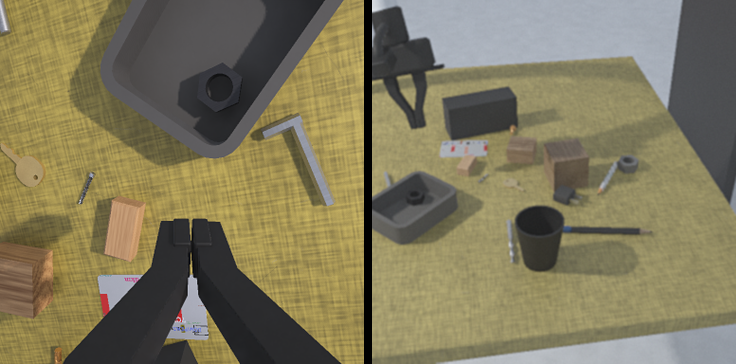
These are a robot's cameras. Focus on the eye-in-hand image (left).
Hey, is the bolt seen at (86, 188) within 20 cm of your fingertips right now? Yes
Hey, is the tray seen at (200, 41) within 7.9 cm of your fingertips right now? No
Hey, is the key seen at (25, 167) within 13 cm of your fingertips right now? No
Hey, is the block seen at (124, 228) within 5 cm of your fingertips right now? No
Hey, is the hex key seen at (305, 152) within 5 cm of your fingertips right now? No
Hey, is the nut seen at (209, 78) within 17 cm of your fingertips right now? Yes
